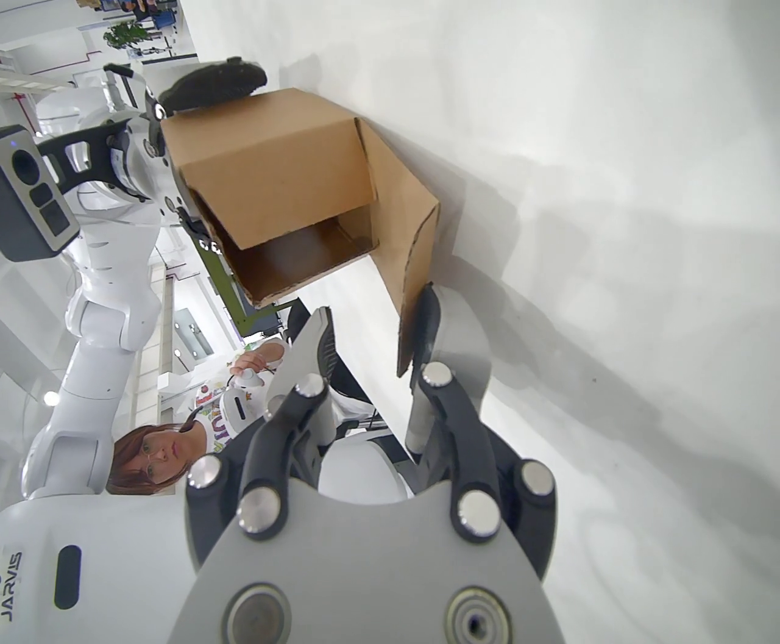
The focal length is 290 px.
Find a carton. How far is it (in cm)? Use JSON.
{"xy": [294, 184], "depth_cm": 12.5}
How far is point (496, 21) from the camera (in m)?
0.064
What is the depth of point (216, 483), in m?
0.065
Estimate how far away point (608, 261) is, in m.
0.066
